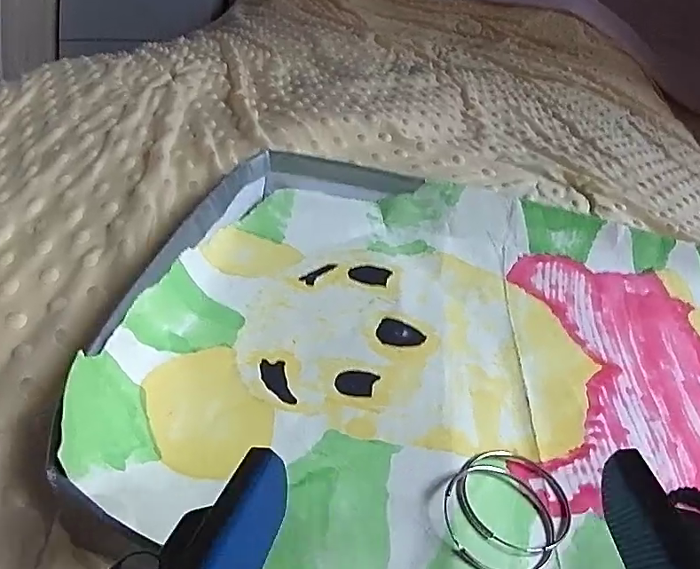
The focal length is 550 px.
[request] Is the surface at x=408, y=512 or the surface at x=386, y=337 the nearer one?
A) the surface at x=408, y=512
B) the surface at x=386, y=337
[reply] A
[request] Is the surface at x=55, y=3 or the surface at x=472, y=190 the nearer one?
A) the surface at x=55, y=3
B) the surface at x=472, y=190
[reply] B
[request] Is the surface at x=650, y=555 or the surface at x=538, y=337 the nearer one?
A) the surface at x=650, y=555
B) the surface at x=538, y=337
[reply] A
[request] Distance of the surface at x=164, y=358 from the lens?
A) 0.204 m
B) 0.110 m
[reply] A
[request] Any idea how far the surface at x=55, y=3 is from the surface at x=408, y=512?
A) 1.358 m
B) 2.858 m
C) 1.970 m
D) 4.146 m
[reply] A
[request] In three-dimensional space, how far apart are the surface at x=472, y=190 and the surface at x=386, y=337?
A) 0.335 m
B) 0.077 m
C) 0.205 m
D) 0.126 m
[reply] D
